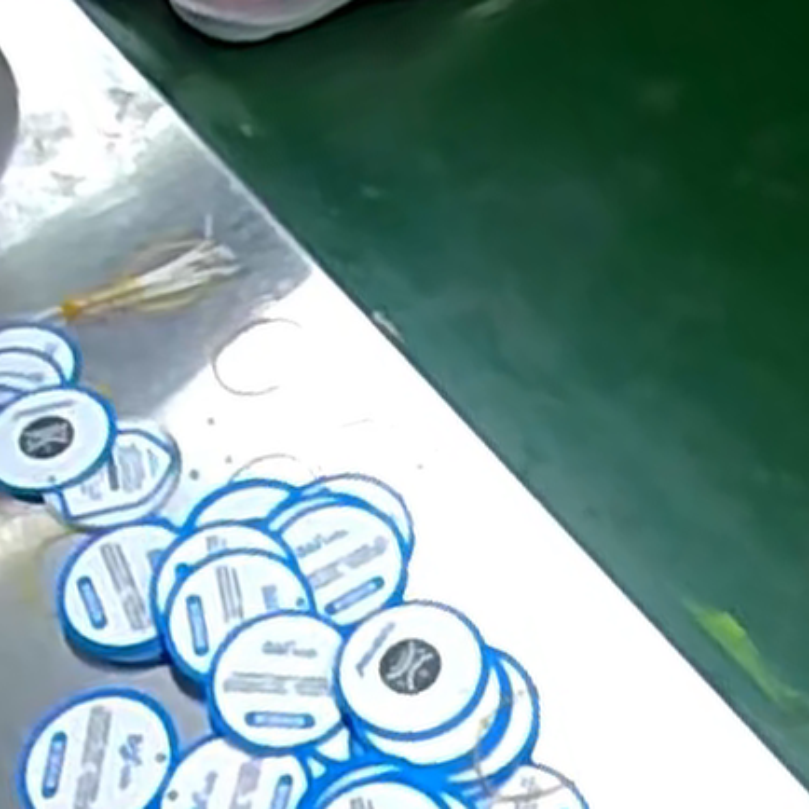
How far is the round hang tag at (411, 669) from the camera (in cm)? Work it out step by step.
Edge pixels: (336, 669), (485, 669)
Actual size ≈ 4.8 cm
Size in pixels = 485 − 336 = 149 px
Focal length ≈ 1480 px
Depth = focal length × actual size ÷ size in pixels = 1480 × 4.8 ÷ 149 = 47.7 cm
